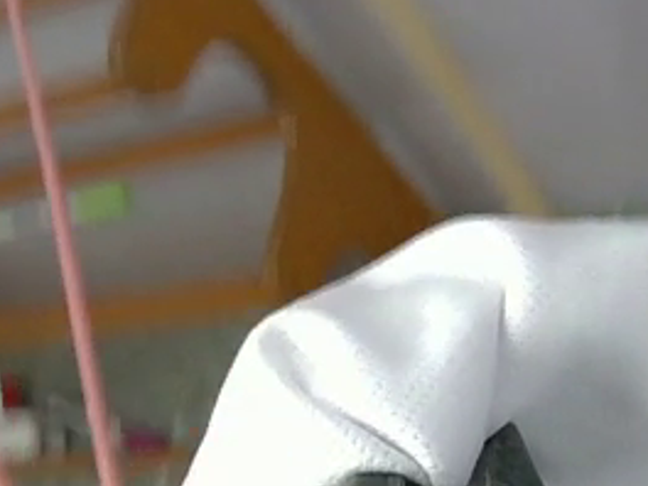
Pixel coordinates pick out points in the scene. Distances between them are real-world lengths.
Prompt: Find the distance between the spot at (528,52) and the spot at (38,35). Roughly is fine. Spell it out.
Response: Twenty-eight centimetres

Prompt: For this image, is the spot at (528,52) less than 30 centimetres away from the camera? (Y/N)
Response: N

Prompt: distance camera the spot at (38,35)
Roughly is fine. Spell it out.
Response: Sixty centimetres

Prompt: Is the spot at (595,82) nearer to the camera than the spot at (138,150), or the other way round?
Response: The spot at (595,82)

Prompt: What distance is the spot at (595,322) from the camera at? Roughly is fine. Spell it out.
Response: Fourteen centimetres

